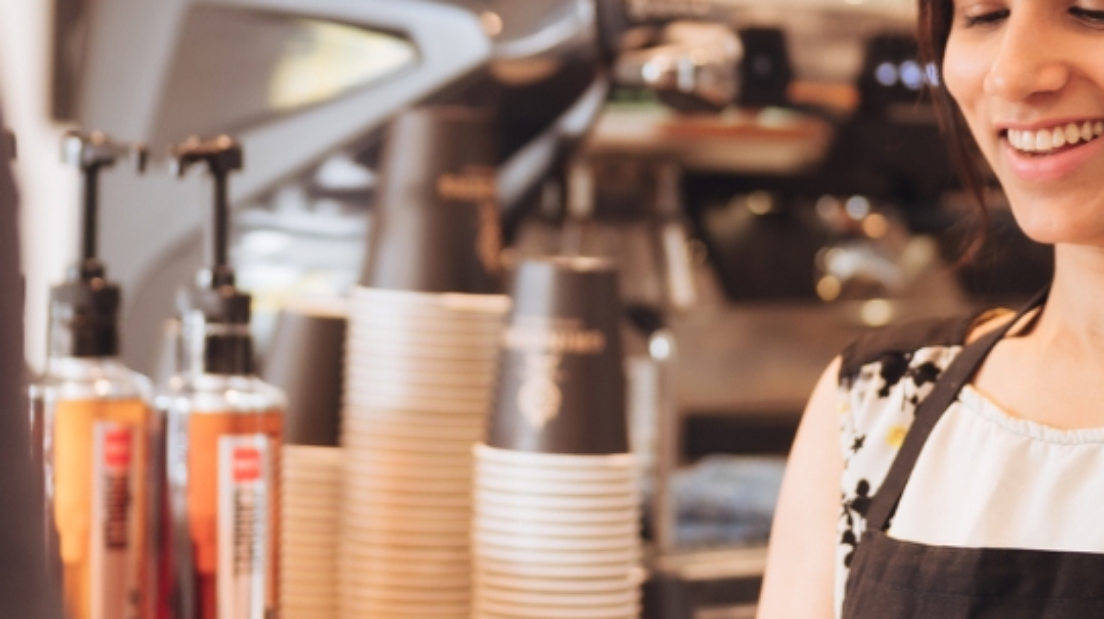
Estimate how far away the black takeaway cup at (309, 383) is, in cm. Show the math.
Edge pixels: (306, 302), (299, 445)
Physical span ≈ 10.2 cm
Apparent span = √((306 − 299)² + (445 − 302)²) = 143 px
Focal length ≈ 2850 px
Distance from the camera = focal length × physical span / apparent span = 2850 × 10.2 / 143 = 203.3 cm
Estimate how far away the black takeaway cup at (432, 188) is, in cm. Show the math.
Edge pixels: (432, 104), (432, 292)
Physical span ≈ 13.4 cm
Apparent span = 292 − 104 = 188 px
Distance from the camera = focal length × physical span / apparent span = 2850 × 13.4 / 188 = 203.1 cm
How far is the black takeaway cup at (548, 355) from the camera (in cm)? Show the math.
Edge pixels: (556, 256), (556, 454)
Physical span ≈ 12.9 cm
Apparent span = 454 − 256 = 198 px
Distance from the camera = focal length × physical span / apparent span = 2850 × 12.9 / 198 = 185.7 cm
